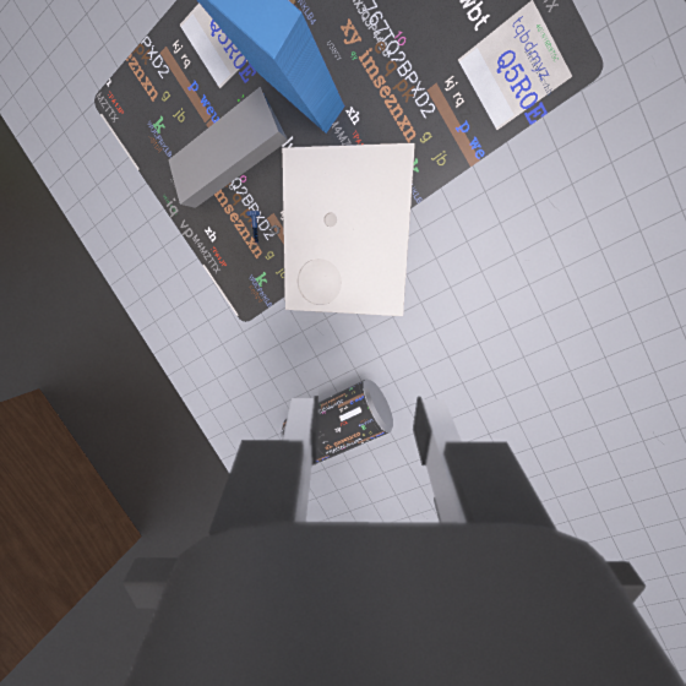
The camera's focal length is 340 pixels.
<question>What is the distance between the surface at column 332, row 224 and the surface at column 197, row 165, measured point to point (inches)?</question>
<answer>6.6</answer>
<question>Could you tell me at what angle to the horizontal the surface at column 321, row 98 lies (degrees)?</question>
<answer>90</answer>
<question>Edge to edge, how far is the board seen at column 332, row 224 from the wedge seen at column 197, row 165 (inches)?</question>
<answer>0.3</answer>
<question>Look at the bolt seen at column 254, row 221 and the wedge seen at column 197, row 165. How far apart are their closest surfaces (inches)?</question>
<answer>1.6</answer>
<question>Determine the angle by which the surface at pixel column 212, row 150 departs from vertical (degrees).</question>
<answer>65</answer>
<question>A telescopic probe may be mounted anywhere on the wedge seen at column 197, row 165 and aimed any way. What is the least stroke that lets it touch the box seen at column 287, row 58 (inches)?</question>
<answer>0.3</answer>
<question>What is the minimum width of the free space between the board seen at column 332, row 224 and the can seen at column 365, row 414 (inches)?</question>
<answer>3.0</answer>
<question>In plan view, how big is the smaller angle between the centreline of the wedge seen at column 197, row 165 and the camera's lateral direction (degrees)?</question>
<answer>29</answer>
